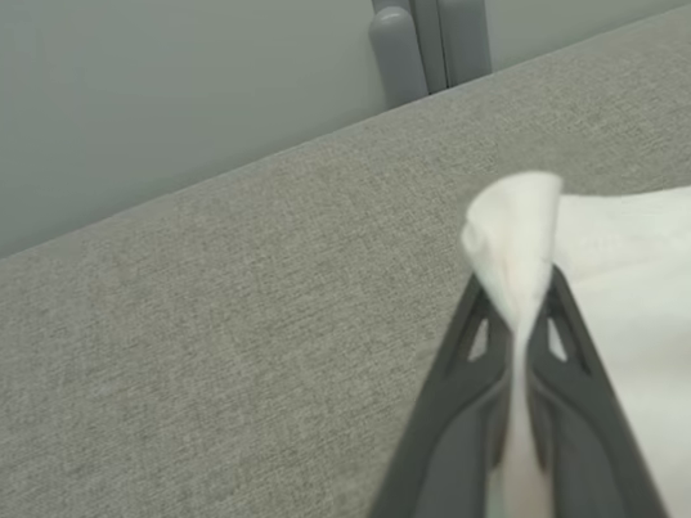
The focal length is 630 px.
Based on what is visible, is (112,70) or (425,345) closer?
(425,345)

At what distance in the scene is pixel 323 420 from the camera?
0.193 m

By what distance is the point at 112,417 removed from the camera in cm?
21.3

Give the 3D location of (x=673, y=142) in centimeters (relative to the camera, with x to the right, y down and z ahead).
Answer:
(12.6, -4.6, 22.1)

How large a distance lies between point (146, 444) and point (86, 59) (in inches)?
14.24

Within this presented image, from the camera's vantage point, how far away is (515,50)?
0.598m

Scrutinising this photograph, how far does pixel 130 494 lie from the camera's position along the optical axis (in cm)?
19.6

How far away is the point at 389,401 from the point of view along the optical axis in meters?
0.190

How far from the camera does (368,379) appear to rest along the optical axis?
0.643ft

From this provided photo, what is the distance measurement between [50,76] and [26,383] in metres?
0.321

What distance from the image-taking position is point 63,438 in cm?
21.4

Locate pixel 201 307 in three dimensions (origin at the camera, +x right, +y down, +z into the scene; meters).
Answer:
(-0.047, 0.017, 0.231)

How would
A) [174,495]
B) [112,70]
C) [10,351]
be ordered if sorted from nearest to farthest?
1. [174,495]
2. [10,351]
3. [112,70]

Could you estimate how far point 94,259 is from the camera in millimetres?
264

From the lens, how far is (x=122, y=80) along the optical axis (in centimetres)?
50.4

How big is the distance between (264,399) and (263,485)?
1.04 inches

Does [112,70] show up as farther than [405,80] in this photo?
No

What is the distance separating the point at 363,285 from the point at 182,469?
0.252 feet

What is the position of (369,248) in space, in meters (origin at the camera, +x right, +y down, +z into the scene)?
(0.009, -0.004, 0.228)

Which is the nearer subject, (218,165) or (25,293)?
(25,293)

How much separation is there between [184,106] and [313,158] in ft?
0.961

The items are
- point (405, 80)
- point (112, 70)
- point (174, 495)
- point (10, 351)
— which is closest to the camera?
point (174, 495)

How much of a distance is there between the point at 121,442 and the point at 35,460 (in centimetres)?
2.7
